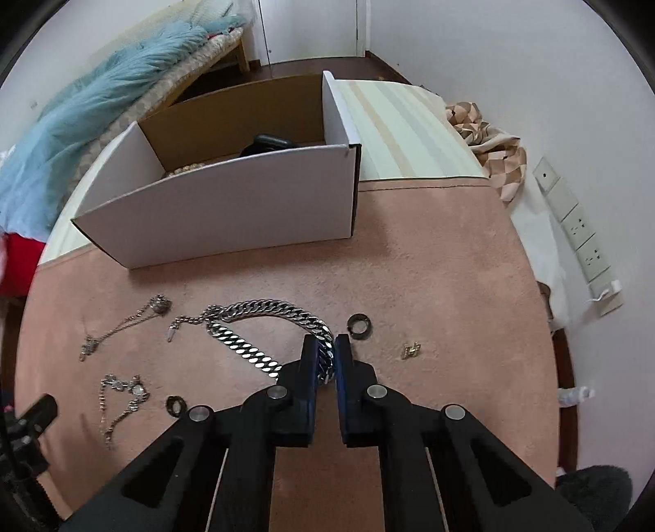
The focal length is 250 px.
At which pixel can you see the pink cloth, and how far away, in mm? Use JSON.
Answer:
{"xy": [429, 254], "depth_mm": 154}

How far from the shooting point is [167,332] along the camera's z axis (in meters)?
0.136

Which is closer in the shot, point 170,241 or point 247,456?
point 247,456

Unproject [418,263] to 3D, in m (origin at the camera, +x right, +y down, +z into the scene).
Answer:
(0.058, -0.009, 0.151)

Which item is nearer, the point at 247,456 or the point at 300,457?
the point at 247,456

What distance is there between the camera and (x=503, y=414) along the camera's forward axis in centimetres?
10.5

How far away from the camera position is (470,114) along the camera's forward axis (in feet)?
1.753

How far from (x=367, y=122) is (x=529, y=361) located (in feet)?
0.853

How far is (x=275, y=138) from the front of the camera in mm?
163

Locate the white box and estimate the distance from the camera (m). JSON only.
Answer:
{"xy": [229, 213], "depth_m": 0.126}

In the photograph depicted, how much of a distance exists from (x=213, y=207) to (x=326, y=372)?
10.3 cm

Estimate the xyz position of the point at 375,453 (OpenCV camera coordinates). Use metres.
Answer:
(0.025, 0.089, 0.104)

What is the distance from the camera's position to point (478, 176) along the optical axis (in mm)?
189

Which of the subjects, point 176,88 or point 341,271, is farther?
point 176,88

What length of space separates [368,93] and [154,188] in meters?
0.300

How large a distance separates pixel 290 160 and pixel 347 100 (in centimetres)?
23.6

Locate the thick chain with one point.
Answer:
[262,322]

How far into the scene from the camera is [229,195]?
114 millimetres

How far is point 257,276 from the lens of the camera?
151 mm

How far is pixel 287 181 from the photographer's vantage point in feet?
0.369
